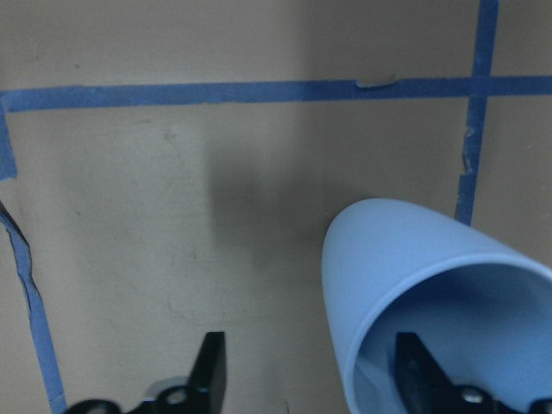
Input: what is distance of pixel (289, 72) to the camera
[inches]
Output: Somewhere near 7.6 in.
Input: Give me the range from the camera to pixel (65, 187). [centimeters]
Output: About 20.2 cm.
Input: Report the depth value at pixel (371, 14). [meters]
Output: 0.189 m or so.
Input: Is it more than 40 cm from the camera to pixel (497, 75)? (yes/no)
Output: No.
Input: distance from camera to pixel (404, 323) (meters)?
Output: Maybe 0.202 m.
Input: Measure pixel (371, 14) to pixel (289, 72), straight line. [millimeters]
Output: Straight line: 47 mm.
